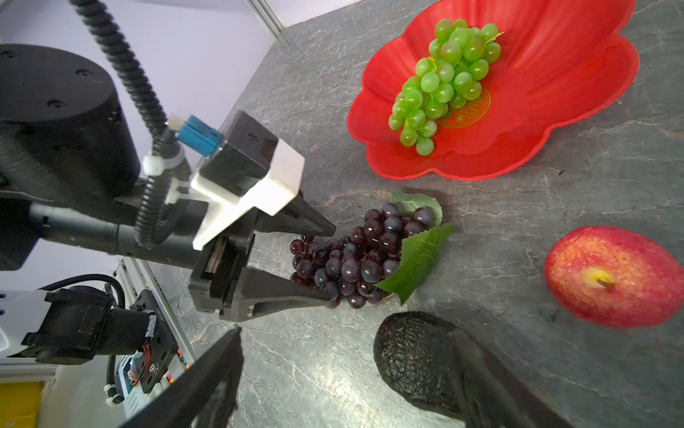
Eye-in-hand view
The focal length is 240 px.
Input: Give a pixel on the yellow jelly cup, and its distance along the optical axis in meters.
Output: This image doesn't seem to have a yellow jelly cup in it.
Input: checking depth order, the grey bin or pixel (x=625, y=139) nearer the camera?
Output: I can't find the grey bin in this picture.
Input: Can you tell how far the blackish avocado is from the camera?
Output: It's roughly 0.16 meters from the lens.
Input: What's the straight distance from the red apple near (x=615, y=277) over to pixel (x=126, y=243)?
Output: The distance is about 0.31 meters.
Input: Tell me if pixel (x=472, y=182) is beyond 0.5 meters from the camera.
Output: No
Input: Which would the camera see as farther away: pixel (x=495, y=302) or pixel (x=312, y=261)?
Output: It's pixel (x=312, y=261).
